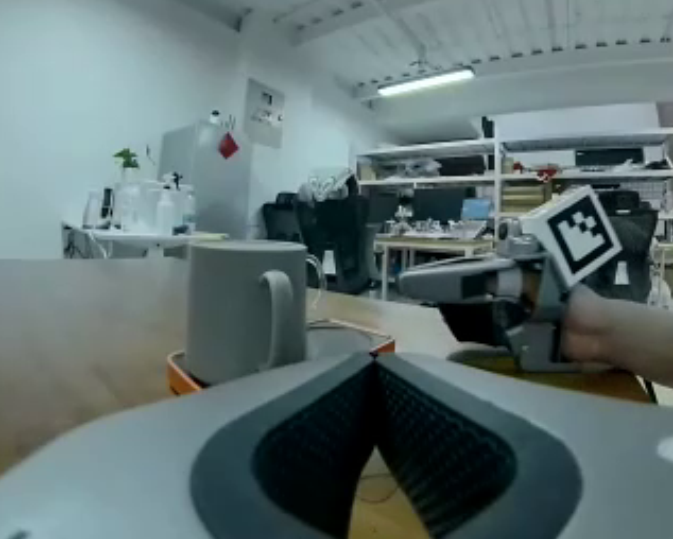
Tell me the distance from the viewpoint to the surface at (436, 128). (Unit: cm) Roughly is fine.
Approximately 450 centimeters.
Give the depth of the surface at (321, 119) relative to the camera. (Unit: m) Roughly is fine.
Depth: 3.65 meters.
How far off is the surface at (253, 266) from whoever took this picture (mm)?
It's about 196 millimeters away.
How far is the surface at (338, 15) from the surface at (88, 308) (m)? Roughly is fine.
Just about 3.49 meters.
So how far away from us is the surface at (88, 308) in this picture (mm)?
Estimated at 403 millimeters.
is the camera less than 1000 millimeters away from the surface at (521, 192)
No.
